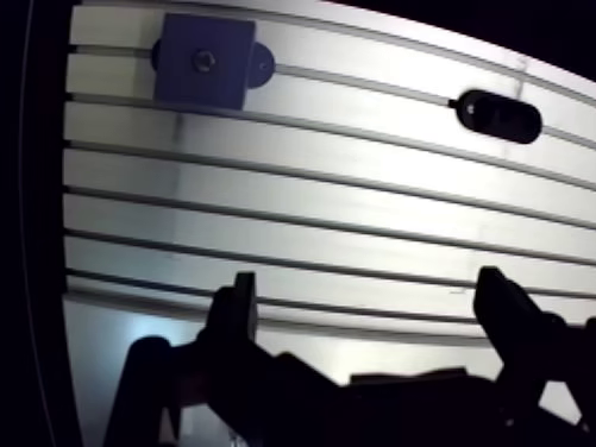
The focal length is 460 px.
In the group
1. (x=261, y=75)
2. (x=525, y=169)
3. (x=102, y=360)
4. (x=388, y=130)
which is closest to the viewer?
(x=261, y=75)

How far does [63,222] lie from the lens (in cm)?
45.9

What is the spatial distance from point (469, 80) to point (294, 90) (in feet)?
0.594

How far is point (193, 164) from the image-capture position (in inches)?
17.55

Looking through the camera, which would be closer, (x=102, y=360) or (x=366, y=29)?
(x=366, y=29)

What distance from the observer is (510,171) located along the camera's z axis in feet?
1.538

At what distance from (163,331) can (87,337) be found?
10.0cm

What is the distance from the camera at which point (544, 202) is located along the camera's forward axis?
48.5cm

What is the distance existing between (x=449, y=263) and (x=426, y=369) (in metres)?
0.147

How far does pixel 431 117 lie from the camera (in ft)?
1.453

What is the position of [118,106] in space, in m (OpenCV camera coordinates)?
(-0.178, -0.117, 0.419)

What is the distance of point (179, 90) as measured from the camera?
35.2 cm

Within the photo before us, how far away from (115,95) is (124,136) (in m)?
0.042

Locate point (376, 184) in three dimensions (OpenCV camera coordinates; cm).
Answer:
(8.2, -4.0, 47.1)

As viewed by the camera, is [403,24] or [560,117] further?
[560,117]

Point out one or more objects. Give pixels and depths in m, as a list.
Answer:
- black oval holder [499, 117]: 0.408 m
- blue block [205, 62]: 0.344 m

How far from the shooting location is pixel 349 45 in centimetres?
41.4

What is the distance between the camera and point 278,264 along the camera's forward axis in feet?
1.622
